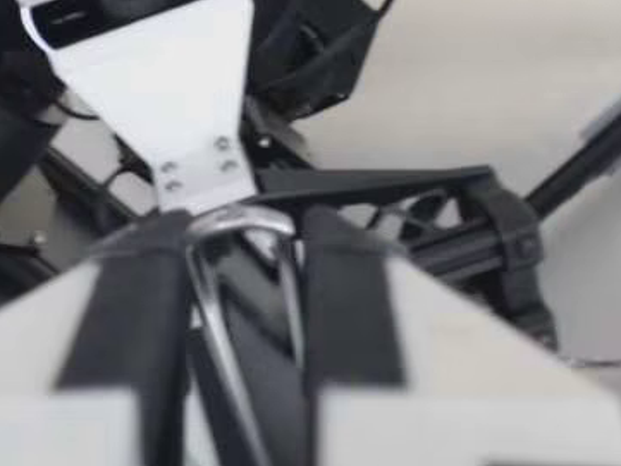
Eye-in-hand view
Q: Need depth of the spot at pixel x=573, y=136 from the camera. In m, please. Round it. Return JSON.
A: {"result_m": 1.04}
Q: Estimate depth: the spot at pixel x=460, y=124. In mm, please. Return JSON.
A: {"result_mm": 1052}
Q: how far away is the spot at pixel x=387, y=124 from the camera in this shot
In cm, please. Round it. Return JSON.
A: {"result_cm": 106}
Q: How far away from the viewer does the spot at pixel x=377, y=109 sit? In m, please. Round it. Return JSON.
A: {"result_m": 1.06}
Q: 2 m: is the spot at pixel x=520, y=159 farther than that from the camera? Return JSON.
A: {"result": false}
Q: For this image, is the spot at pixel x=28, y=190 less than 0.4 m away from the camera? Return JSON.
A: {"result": false}
